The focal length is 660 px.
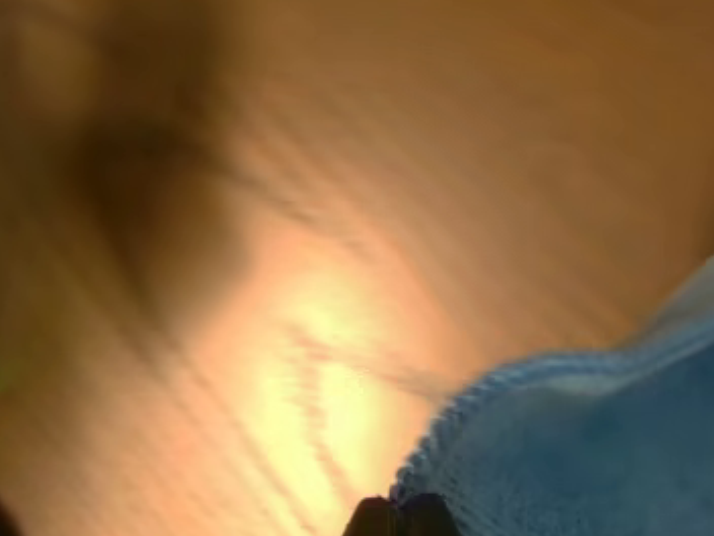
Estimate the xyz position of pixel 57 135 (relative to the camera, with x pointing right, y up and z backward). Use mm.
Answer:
(-112, 50, -255)

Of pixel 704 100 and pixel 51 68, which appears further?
pixel 51 68

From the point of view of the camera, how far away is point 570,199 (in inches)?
7.33

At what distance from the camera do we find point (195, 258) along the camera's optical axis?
0.236 metres

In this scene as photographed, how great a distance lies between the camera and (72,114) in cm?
25.2

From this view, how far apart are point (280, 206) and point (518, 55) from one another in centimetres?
8.8

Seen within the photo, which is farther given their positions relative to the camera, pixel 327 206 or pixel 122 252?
pixel 122 252

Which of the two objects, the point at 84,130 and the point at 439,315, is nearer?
the point at 439,315

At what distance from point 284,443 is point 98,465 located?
0.085 metres

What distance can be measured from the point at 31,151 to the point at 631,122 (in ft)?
0.708

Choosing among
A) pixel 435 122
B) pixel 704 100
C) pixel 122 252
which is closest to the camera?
pixel 704 100

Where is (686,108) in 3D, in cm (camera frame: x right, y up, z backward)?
(8.9, 4.3, -17.4)

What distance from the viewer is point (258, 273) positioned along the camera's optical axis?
0.743 feet

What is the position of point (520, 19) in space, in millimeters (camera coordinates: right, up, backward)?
(47, 71, -189)

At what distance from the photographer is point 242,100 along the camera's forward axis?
8.84 inches

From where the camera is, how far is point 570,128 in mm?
185

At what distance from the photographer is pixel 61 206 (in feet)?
0.842

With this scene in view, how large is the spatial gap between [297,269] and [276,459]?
67 millimetres

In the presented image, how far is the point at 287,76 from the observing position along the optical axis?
0.715 feet

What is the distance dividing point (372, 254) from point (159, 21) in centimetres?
11.2

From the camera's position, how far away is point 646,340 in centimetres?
17.6

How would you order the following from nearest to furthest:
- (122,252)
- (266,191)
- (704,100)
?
(704,100), (266,191), (122,252)

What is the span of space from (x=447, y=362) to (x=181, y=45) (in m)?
0.140
